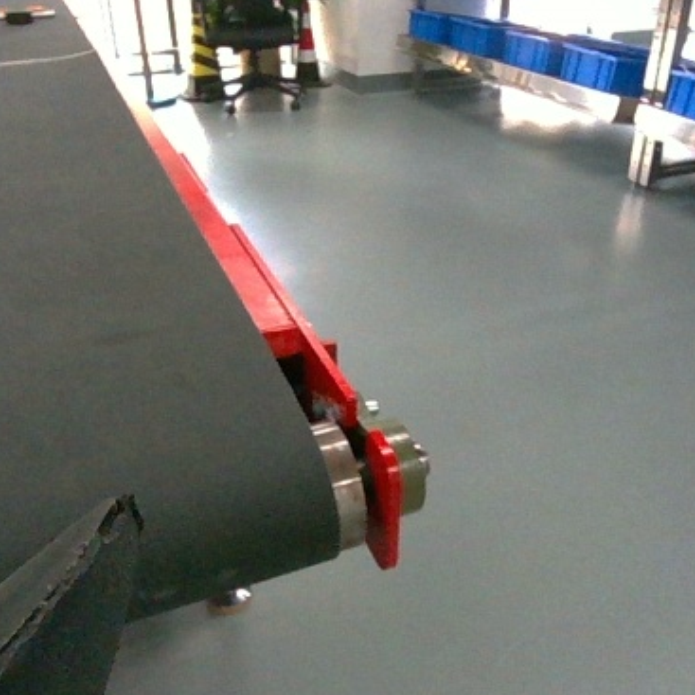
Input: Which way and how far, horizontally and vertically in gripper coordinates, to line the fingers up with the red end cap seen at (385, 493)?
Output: Left by 0.5 centimeters and down by 24.2 centimeters.
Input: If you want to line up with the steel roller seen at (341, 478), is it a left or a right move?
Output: Left.
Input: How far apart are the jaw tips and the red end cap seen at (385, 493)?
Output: 37.2 centimeters.
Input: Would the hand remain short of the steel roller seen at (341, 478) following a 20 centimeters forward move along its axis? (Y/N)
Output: Y.
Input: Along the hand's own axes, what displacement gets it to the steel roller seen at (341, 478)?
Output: Left by 3.2 centimeters, down by 23.5 centimeters and forward by 28.8 centimeters.
